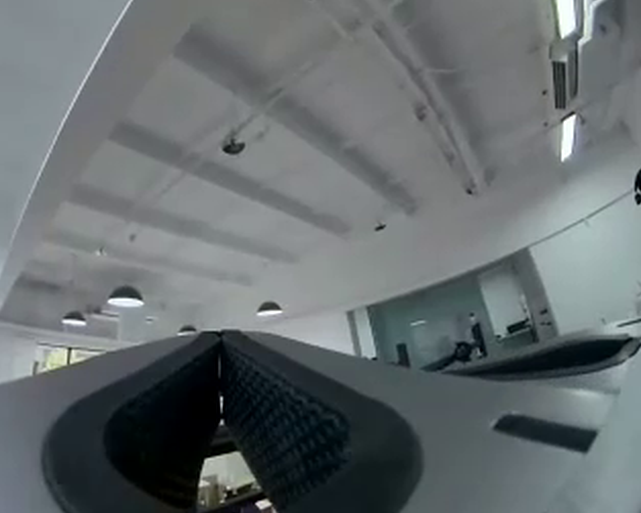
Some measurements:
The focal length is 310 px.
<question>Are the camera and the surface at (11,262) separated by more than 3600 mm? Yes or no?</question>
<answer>No.</answer>
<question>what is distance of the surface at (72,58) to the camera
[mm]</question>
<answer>It's 1734 mm away.</answer>
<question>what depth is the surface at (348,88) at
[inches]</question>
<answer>Somewhere near 118.5 in.</answer>
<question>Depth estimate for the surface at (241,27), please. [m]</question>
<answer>2.046 m from the camera.</answer>
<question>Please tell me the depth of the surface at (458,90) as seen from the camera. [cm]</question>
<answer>Close to 318.3 cm.</answer>
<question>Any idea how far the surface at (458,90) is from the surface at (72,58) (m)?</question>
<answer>Somewhere around 3.990 m.</answer>
